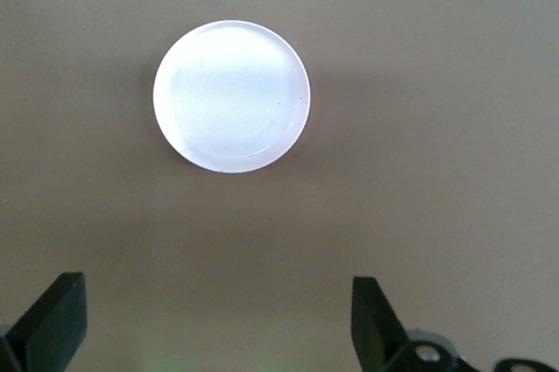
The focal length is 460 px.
Give the depth of the pink plate near 231,96 relative to the camera. Report lengths in inches. A rough figure will do. Write numbers in words.
Answer: twenty-two inches
Going by the picture from the wrist, should the gripper shift up or shift down to point at the pink plate near 231,96?
Answer: up
